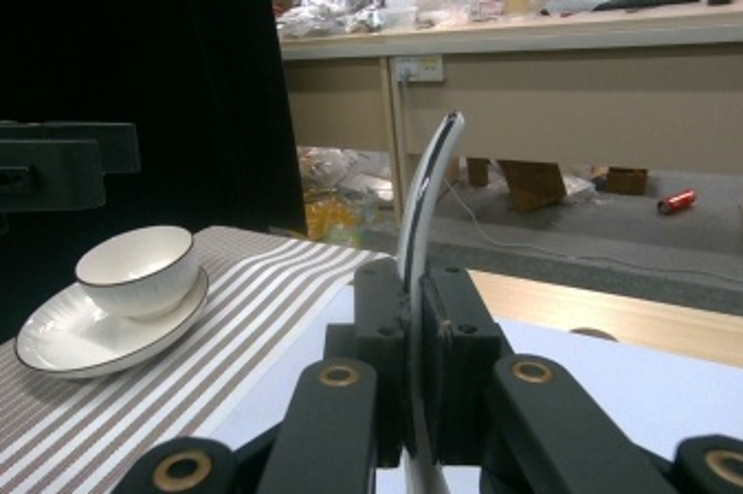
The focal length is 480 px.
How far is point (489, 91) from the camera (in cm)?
154.4
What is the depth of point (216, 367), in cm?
42.3
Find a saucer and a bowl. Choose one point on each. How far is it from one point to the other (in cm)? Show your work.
Saucer: pixel (80, 343), depth ≈ 47.1 cm
Bowl: pixel (141, 286), depth ≈ 43.5 cm
Difference across the image ≈ 9.8 cm
Depth difference = 47.1 − 43.5 = 3.6 cm
Distance = √(difference across the image² + depth difference²) = √(9.8² + 3.6²) = 10.4 cm
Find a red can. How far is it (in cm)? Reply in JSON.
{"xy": [682, 200], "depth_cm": 183.9}
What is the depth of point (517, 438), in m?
0.06
